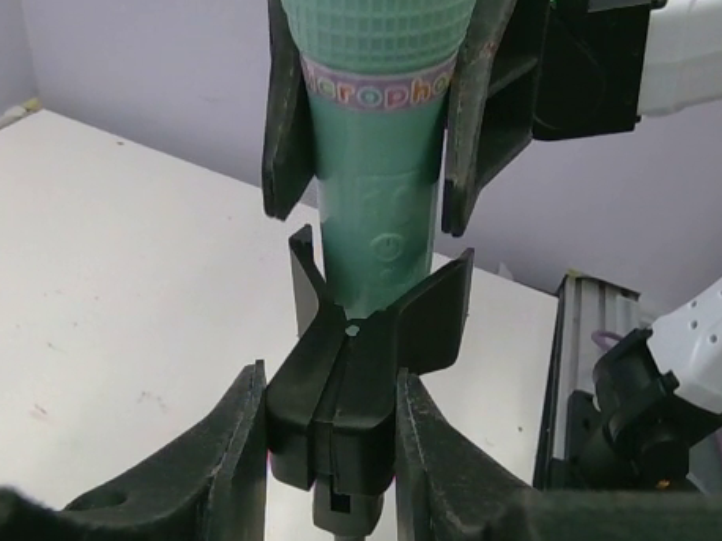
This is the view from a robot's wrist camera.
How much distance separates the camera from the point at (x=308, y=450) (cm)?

approximately 13.2 cm

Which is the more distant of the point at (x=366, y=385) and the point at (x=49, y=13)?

the point at (x=49, y=13)

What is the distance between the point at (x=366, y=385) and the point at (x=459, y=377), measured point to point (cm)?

approximately 46.7 cm

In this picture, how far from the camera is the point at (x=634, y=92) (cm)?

approximately 27.5 cm

